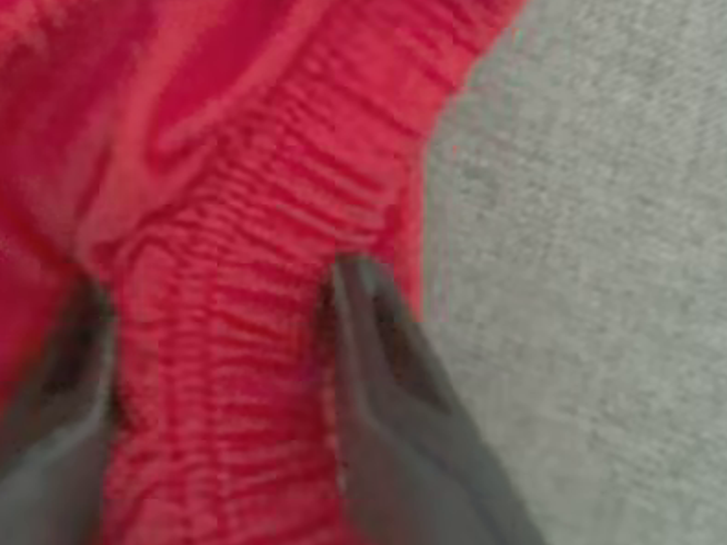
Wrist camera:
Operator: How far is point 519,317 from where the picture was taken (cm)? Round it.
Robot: Roughly 12 cm.
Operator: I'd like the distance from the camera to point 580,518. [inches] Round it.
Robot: Roughly 5 in.
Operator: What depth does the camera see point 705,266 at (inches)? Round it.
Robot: Roughly 5 in.
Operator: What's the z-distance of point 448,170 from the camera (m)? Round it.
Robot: Roughly 0.11 m.
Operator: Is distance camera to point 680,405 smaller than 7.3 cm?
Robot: No.
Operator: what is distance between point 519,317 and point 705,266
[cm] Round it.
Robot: Roughly 3 cm.
